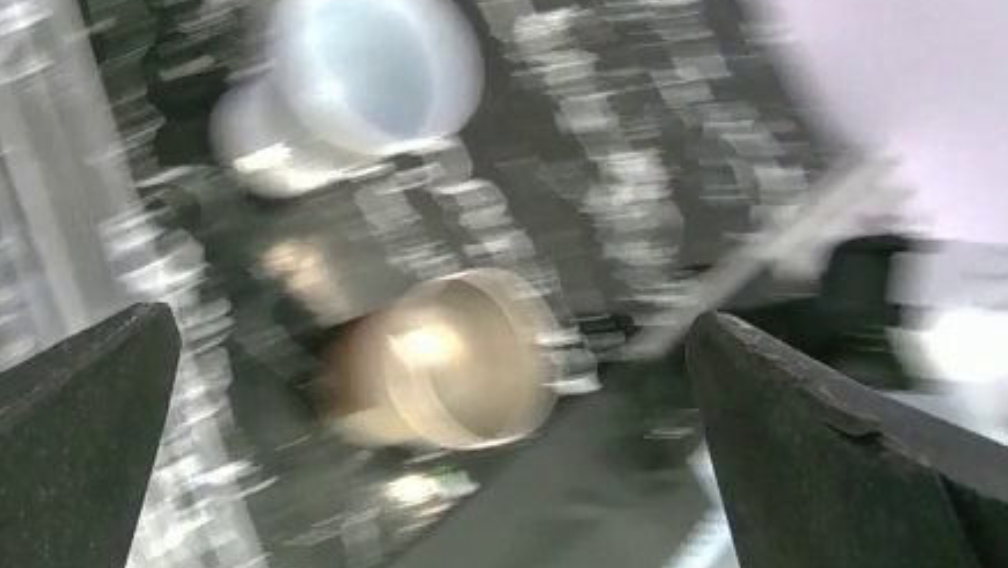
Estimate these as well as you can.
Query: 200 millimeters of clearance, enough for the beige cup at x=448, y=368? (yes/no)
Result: yes
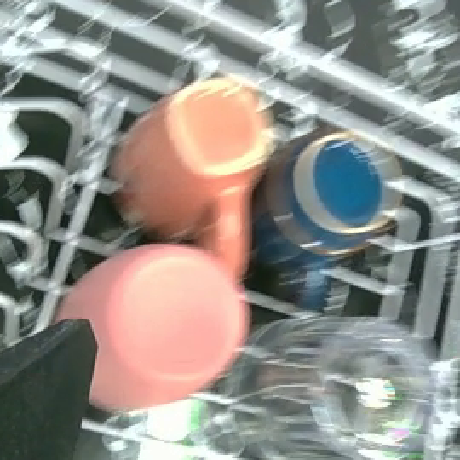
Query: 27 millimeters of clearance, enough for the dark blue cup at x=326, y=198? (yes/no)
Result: no
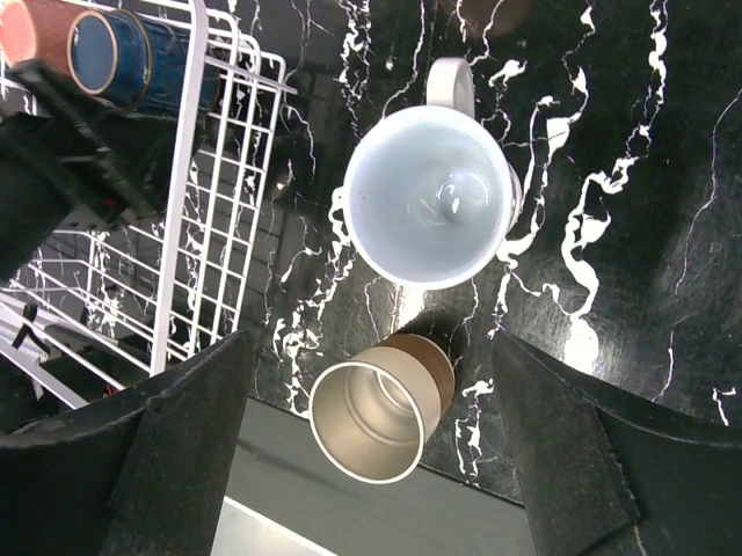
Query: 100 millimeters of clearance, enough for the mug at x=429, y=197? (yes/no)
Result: yes
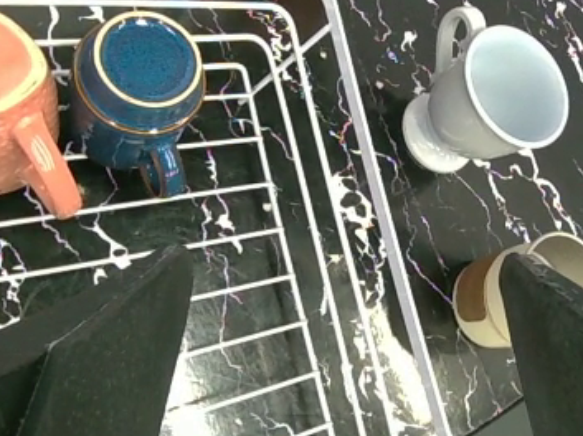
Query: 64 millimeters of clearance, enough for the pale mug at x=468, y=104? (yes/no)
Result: no
